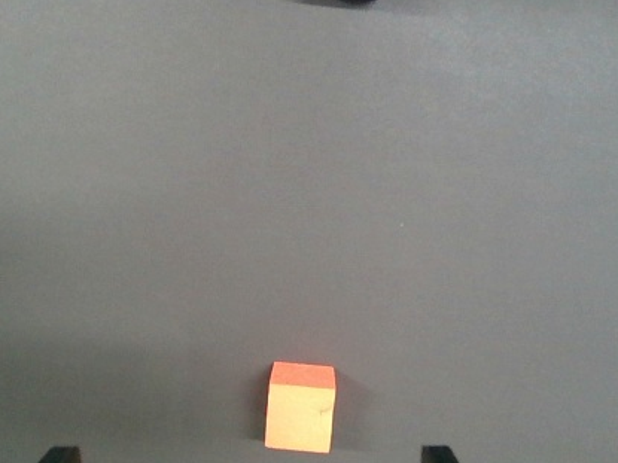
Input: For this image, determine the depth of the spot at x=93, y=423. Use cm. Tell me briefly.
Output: Looks like 58.2 centimeters.
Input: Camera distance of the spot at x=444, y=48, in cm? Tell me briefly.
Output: Looks like 54.5 centimeters.
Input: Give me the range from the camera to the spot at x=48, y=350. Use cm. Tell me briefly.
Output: The camera is 57.4 centimeters from the spot at x=48, y=350.
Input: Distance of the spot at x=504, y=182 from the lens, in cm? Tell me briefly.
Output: About 55.7 centimeters from the camera.
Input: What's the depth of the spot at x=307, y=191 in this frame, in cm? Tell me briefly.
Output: Estimated at 55.8 centimeters.
